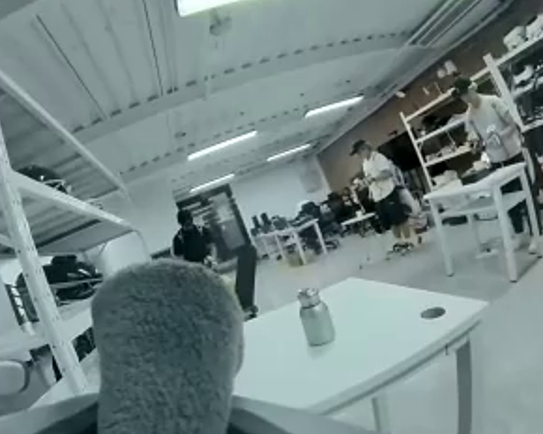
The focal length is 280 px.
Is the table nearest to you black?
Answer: No, the table nearest to you is white.
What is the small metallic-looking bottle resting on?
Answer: The bottle is resting on the white table.
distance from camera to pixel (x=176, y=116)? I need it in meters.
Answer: Its depth is about 3.77 meters.
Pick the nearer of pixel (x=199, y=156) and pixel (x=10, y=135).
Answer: Pretty sure it's pixel (x=10, y=135).
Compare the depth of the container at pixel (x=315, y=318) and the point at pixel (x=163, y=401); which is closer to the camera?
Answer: The point at pixel (x=163, y=401) is closest.
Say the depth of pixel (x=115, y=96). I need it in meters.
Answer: The camera is 2.59 meters from pixel (x=115, y=96).
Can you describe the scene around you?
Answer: I'm in a large indoor workspace with a tilted view, white tables, tall shelving racks and long ceiling lights. A few people are standing around the room, and a fuzzy, rounded grey object fills part of the foreground. The shelves hold assorted items, and more desks are visible toward the back.
